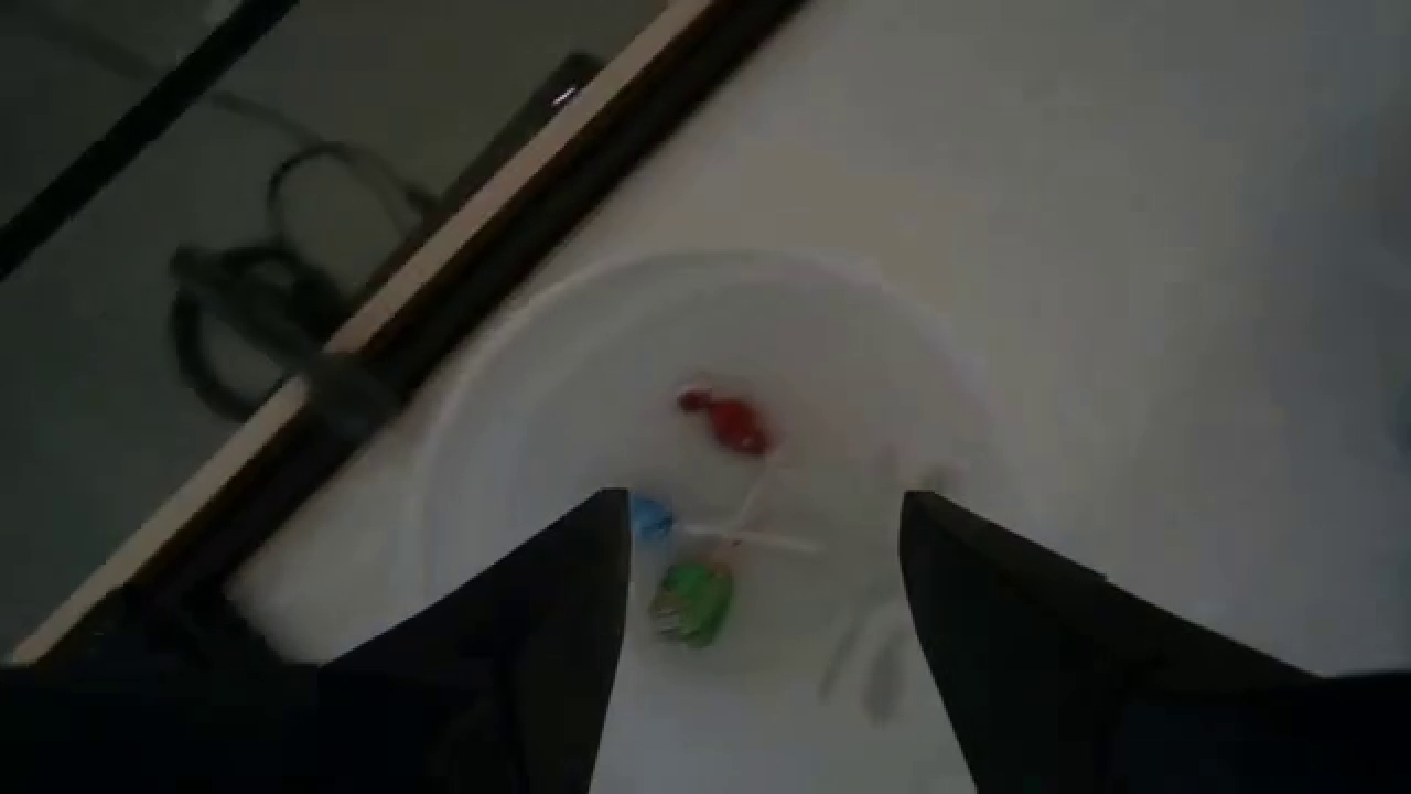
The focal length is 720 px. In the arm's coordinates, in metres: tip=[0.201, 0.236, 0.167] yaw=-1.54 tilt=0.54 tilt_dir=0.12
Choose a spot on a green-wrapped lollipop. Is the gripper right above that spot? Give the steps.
Green-wrapped lollipop: at (695, 596)
Spot straight below the gripper: (763, 537)
Error right in the image ≈ -0.026 m
Error up in the image ≈ -0.022 m
Image right, in the arm's axes = (cos(yaw), sin(yaw)) = (cos(-1.54), sin(-1.54)) = (0.031, -1.000)
Image up, in the arm's axes = (-sin(yaw), cos(yaw)) = (1.000, 0.031)
Move = error right * image right + error up * image up = -0.026 * (0.031, -1.000) + (-0.022) * (1.000, 0.031) = (-0.023, 0.025) m
New position = tip + move = (0.201, 0.236) + (-0.023, 0.025) = (0.178, 0.261) m
Length of the move = sqrt((-0.023)^2 + 0.025^2) = 0.034 m
Lined up (within 0.02 m)? 0.034 >= 0.02, so no
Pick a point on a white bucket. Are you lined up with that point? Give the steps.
White bucket: at (508, 420)
Spot straight below the gripper: (763, 537)
Error right in the image ≈ -0.101 m
Error up in the image ≈ 0.046 m
Image right, in the arm's axes = (cos(yaw), sin(yaw)) = (cos(-1.54), sin(-1.54)) = (0.031, -1.000)
Image up, in the arm's axes = (-sin(yaw), cos(yaw)) = (1.000, 0.031)
Move = error right * image right + error up * image up = -0.101 * (0.031, -1.000) + 0.046 * (1.000, 0.031) = (0.043, 0.102) m
New position = tip + move = (0.201, 0.236) + (0.043, 0.102) = (0.244, 0.338) m
Length of the move = sqrt(0.043^2 + 0.102^2) = 0.111 m
Lined up (within 0.02 m)? 0.111 >= 0.02, so no
